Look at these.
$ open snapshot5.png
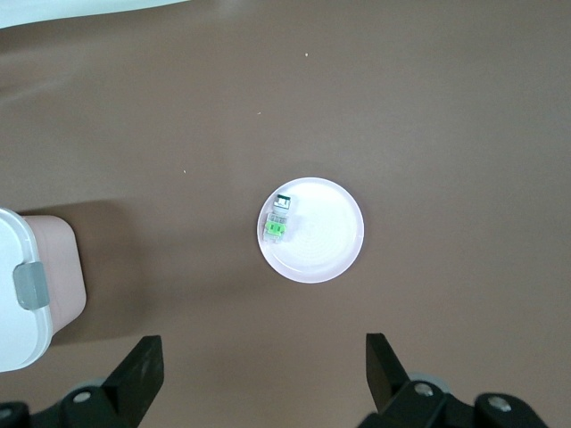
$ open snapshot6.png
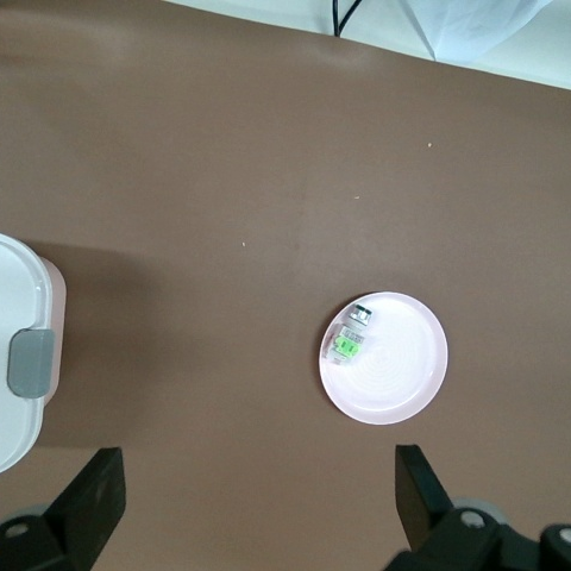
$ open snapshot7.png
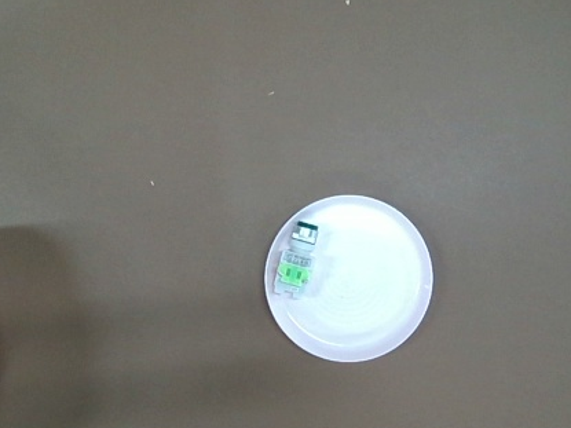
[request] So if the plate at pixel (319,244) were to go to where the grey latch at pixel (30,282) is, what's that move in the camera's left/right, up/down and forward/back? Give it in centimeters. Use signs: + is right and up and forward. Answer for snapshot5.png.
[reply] [-42, -4, -14]
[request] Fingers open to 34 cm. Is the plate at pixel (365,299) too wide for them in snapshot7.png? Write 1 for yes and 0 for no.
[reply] 0
